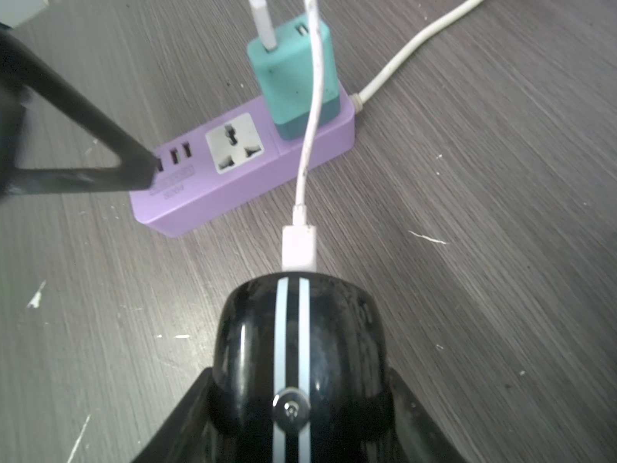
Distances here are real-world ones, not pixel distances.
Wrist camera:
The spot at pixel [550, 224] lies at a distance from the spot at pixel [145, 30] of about 38 cm.
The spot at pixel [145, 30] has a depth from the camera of 27 cm.
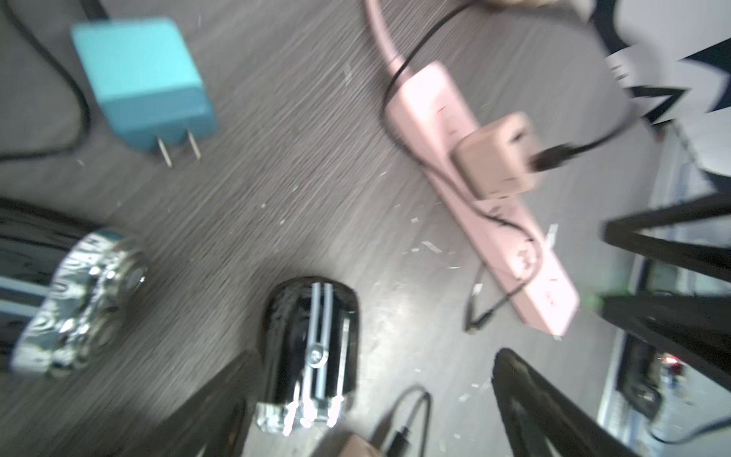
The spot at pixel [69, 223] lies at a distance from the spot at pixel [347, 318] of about 12 cm.
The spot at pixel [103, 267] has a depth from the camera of 10 cm.
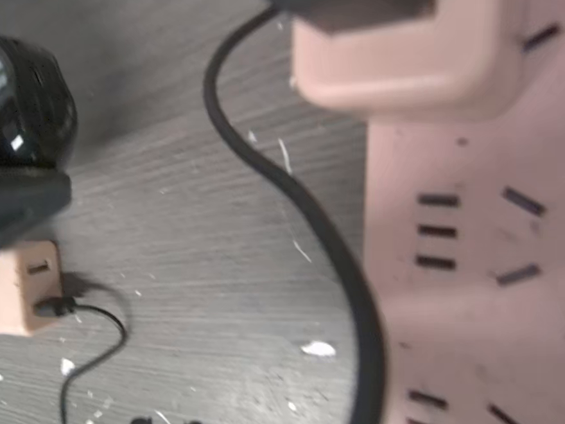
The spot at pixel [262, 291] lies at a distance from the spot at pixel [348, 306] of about 3 cm.
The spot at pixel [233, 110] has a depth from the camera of 15 cm.
